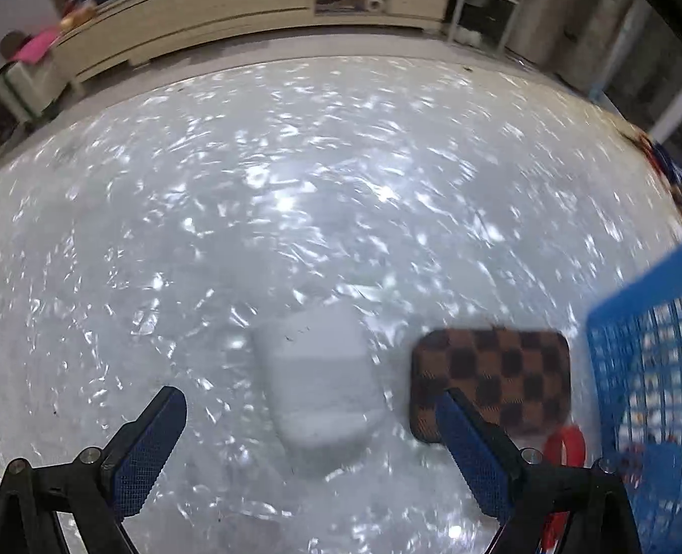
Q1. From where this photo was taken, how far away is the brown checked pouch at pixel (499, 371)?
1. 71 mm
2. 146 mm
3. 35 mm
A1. 2

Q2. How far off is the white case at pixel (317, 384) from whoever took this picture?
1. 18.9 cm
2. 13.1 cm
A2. 2

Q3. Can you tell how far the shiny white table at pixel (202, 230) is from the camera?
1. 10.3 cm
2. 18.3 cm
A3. 2

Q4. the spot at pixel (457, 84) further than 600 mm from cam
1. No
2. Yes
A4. 1

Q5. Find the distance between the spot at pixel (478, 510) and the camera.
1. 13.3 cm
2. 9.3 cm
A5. 1

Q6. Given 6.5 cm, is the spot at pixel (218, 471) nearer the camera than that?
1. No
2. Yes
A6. 1

